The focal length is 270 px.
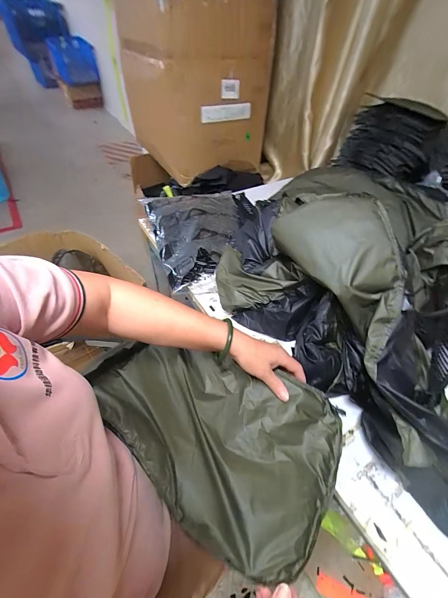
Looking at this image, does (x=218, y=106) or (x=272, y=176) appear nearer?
(x=218, y=106)

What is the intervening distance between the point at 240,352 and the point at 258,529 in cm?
22.5

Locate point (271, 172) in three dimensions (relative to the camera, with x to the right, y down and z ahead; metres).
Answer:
(0.221, -0.572, 1.351)

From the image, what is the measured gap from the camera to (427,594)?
0.291 m

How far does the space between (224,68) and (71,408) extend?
1157mm

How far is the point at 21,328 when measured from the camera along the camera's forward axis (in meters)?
0.262

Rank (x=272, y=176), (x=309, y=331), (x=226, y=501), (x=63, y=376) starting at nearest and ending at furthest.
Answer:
(x=63, y=376) < (x=226, y=501) < (x=309, y=331) < (x=272, y=176)

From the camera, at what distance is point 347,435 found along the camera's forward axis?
1.388 feet

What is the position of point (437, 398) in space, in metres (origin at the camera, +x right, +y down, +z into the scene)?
(0.314, 0.150, 0.379)

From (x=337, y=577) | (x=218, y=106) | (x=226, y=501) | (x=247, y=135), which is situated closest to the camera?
(x=226, y=501)

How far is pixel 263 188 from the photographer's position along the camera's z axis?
38.89 inches

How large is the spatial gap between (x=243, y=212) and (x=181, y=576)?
779 millimetres

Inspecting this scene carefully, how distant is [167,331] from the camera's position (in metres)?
0.395

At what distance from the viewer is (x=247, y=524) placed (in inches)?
11.45

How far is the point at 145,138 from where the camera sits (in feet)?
4.215

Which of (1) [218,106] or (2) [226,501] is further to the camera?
(1) [218,106]

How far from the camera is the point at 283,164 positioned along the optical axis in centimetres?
124.3

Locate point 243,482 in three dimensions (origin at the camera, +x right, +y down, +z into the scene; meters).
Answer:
(0.026, 0.250, 0.329)

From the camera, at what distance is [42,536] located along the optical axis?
164mm

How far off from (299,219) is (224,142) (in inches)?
35.00

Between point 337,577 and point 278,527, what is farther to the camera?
point 337,577

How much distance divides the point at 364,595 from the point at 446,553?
0.566m

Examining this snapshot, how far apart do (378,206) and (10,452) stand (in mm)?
481
